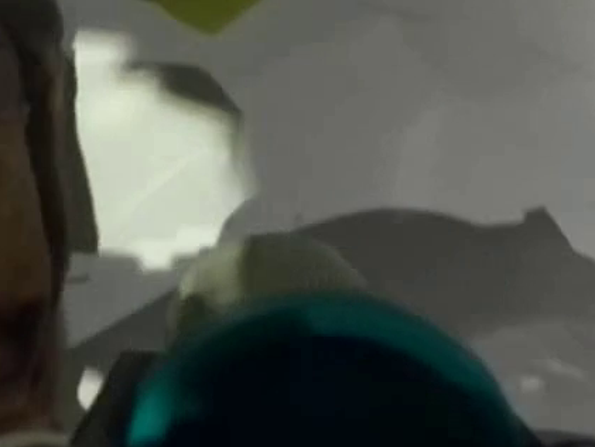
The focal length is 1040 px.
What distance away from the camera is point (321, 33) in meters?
0.23

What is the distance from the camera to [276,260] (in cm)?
17.4

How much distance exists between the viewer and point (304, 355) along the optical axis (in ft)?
0.45

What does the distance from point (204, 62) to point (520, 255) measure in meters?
0.09

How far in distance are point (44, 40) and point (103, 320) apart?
0.243 feet

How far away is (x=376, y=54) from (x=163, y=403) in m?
0.12

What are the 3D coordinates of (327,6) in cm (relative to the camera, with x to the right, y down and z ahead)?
(0.6, -4.7, 23.1)

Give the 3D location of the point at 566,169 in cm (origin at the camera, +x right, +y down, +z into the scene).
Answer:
(5.8, -1.2, 24.8)

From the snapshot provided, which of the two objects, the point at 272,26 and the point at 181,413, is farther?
the point at 272,26

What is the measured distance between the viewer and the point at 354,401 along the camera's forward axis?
140 mm

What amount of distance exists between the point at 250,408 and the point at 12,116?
0.268 feet

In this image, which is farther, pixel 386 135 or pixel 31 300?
pixel 386 135

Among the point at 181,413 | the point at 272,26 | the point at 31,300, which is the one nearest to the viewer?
the point at 181,413

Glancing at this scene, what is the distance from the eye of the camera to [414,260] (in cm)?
25.4

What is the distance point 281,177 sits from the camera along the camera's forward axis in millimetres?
245

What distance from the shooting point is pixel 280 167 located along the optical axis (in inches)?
9.62

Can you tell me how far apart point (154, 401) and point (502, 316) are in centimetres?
14.2

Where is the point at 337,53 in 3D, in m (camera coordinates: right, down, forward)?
(0.008, -0.037, 0.235)

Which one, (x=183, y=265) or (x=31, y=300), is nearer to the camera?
(x=31, y=300)

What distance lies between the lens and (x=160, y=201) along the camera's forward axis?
24.5 centimetres

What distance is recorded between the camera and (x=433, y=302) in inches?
10.18

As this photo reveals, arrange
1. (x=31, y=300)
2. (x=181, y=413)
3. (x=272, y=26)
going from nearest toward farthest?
1. (x=181, y=413)
2. (x=31, y=300)
3. (x=272, y=26)

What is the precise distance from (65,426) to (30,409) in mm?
94
